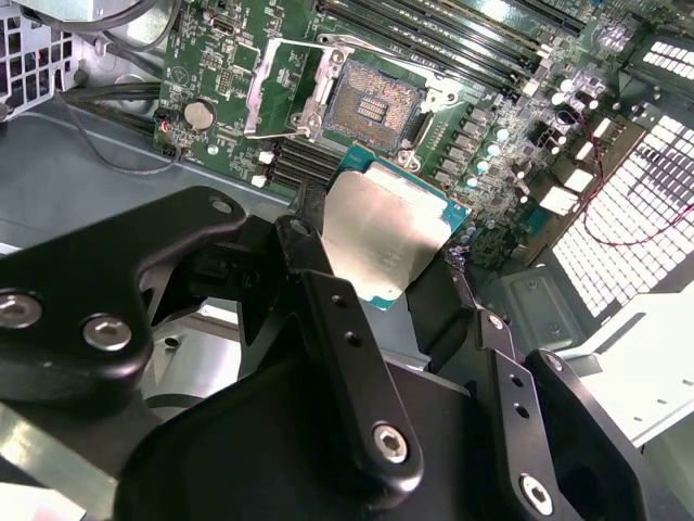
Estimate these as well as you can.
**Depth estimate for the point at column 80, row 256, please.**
2.9 inches

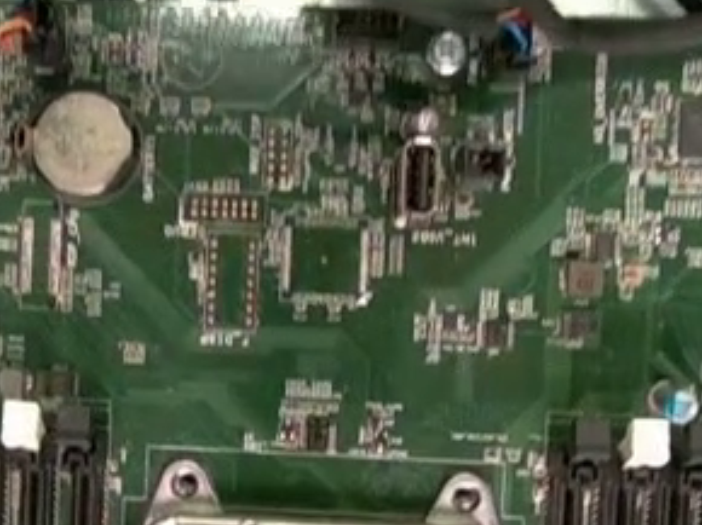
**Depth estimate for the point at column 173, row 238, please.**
7.5 inches

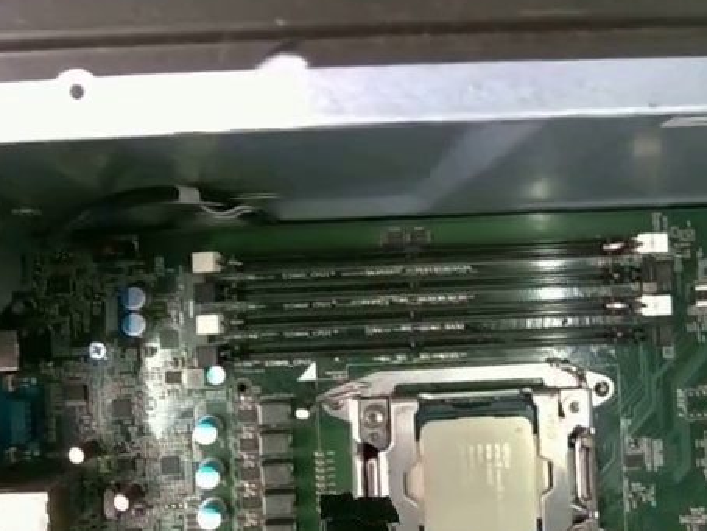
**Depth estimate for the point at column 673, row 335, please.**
8.9 inches

